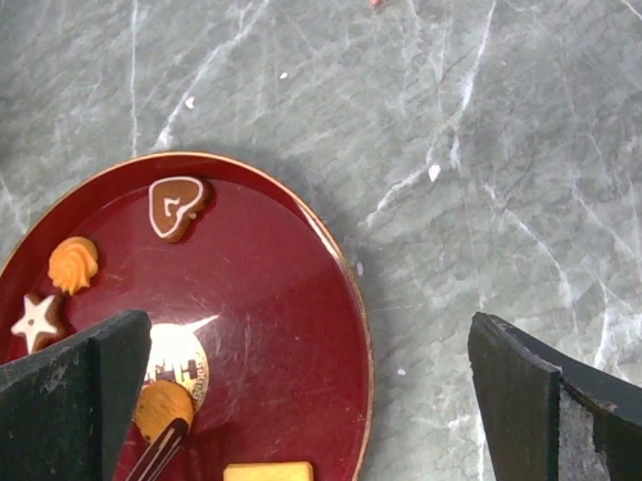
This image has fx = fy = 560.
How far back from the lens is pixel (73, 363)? 0.106 metres
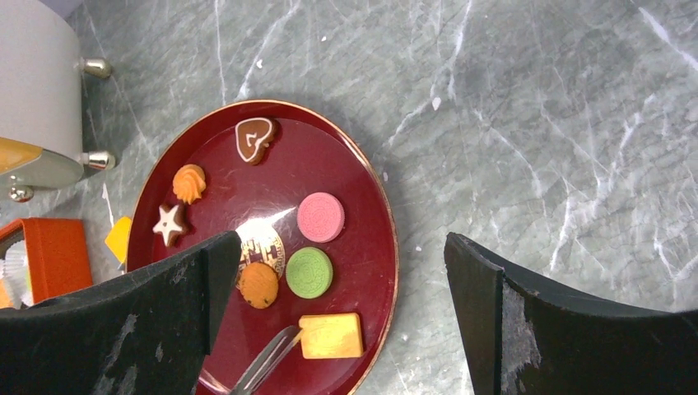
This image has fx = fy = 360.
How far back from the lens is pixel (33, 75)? 0.354 metres
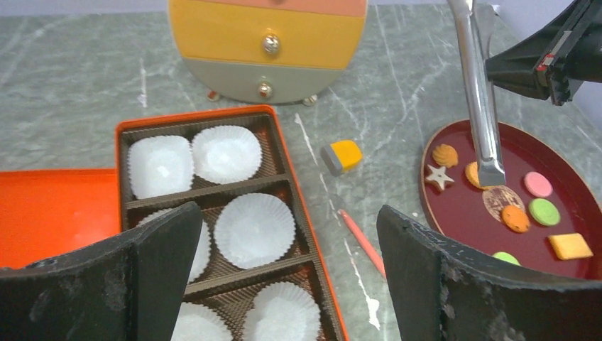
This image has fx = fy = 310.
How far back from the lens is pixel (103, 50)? 0.492 metres
